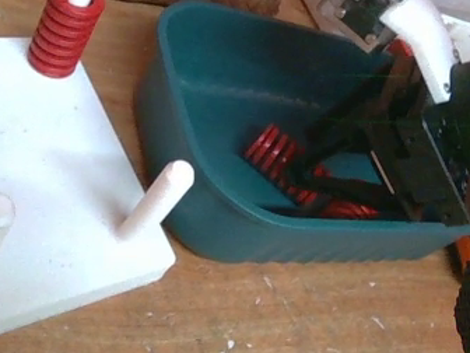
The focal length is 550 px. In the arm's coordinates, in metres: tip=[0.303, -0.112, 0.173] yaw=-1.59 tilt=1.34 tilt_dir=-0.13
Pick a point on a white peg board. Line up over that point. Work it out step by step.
White peg board: at (0, 160)
Where the gripper would land: below the image
Offset right in the image: about -0.038 m
Offset up in the image: about 0.131 m
Image right, in the arm's axes = (cos(yaw), sin(yaw)) = (cos(-1.59), sin(-1.59)) = (-0.019, -1.000)
Image up, in the arm's axes = (-sin(yaw), cos(yaw)) = (1.000, -0.019)
Move = offset right * image right + offset up * image up = -0.038 * (-0.019, -1.000) + 0.131 * (1.000, -0.019) = (0.132, 0.036) m
Goal = tip + move = (0.303, -0.112) + (0.132, 0.036) = (0.435, -0.076) m
Length of the move = sqrt(0.132^2 + 0.036^2) = 0.137 m
Already lined up (within 0.02 m)? 0.137 >= 0.02, so no
